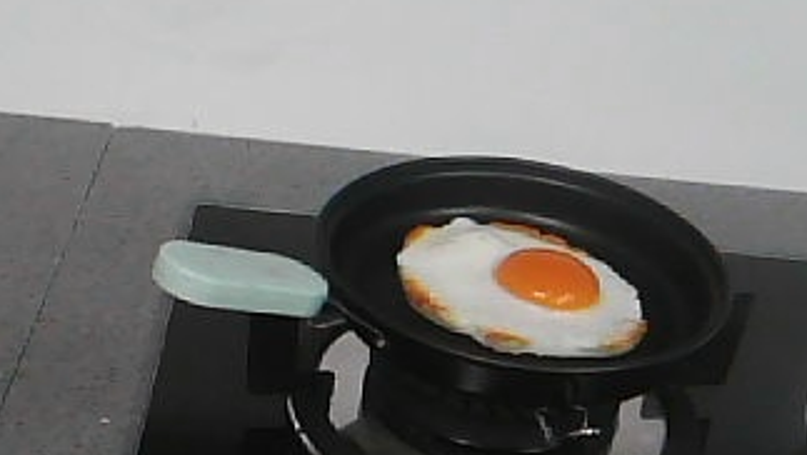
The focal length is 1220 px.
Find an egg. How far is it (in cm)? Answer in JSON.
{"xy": [513, 286], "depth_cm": 48.5}
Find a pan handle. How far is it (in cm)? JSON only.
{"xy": [208, 273], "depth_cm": 39.2}
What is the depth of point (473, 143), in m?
0.755
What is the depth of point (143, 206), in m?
0.666
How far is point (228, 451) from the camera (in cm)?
49.6
